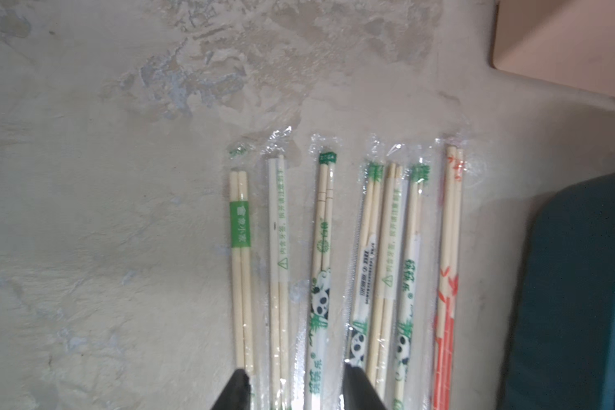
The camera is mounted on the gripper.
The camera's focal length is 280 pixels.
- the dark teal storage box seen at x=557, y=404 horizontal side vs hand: Right
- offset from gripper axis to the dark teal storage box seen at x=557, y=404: Right by 0.128 metres, down by 0.048 metres
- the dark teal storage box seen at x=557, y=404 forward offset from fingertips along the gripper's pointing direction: 0.023 metres
